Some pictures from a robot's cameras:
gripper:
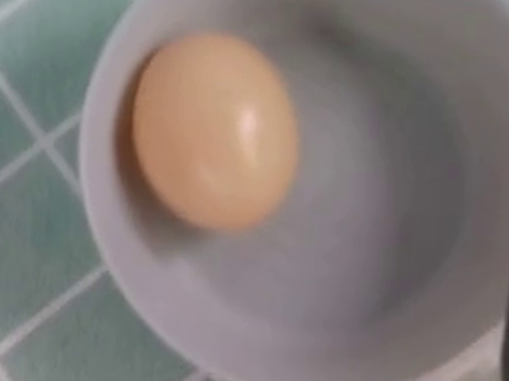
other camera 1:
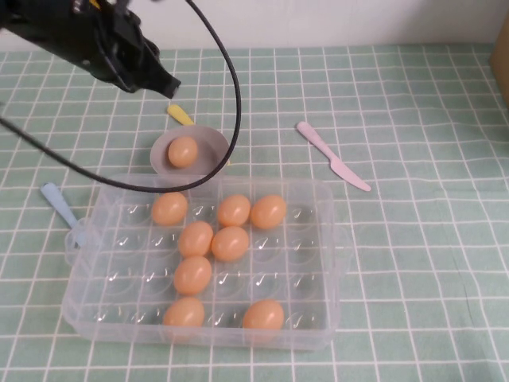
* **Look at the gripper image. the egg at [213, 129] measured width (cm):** 5
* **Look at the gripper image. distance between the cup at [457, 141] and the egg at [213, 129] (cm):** 7
